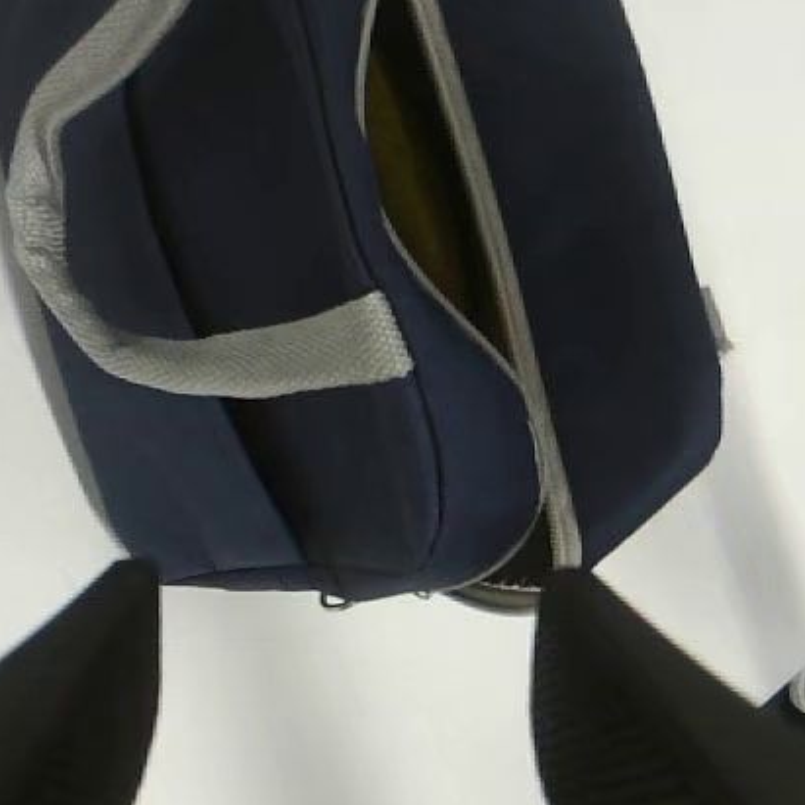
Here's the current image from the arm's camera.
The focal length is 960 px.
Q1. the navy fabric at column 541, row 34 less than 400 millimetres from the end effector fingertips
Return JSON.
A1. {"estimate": true}

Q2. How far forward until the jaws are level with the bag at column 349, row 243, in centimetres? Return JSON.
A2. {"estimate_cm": 12}

